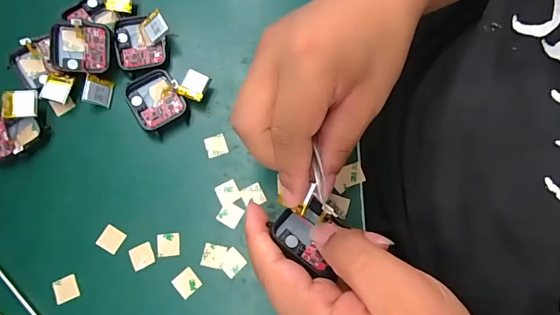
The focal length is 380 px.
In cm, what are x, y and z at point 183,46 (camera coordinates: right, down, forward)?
(-7.9, -9.1, 30.6)

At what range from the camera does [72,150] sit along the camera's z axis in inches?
10.91

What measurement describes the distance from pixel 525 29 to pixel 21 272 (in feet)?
1.156

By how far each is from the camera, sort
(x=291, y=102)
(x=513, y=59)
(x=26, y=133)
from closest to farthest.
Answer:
(x=291, y=102) < (x=513, y=59) < (x=26, y=133)

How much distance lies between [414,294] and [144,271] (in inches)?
6.92

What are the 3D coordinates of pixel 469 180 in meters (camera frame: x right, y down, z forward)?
(0.118, 0.014, 0.234)

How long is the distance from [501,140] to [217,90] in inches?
7.75

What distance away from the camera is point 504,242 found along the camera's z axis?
0.708 feet

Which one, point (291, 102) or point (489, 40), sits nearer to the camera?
point (291, 102)

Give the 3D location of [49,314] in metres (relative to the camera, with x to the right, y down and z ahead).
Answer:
(-0.151, 0.103, 0.246)

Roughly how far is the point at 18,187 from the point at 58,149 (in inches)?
1.46

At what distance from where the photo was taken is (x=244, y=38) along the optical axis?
306mm

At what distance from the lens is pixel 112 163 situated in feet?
0.905

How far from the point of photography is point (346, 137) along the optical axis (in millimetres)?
208

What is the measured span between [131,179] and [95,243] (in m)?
0.049

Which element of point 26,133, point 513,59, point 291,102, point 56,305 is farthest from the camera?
point 26,133

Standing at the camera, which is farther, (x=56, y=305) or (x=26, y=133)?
(x=26, y=133)

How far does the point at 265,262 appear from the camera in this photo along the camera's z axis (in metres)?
0.199

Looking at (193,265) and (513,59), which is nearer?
(513,59)

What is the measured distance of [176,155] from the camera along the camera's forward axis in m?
0.278

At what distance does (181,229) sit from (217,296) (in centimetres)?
5.1

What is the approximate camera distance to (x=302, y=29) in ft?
0.618

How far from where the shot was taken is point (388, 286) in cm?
17.3
